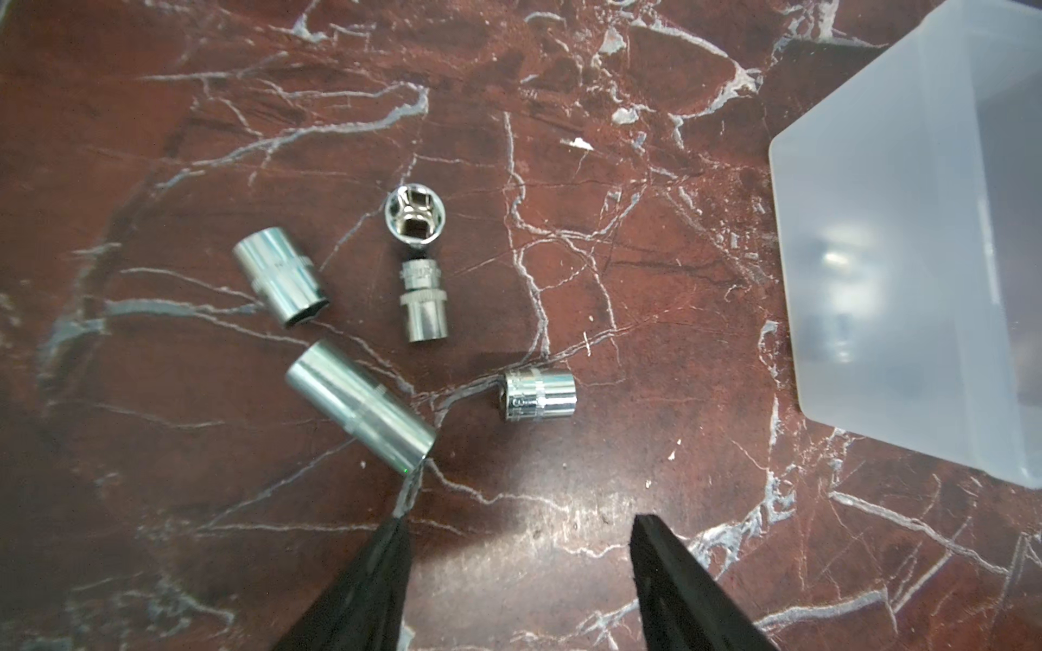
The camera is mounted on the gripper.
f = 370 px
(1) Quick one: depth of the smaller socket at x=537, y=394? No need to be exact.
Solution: 125 mm
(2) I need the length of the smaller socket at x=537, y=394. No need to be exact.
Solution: 27 mm
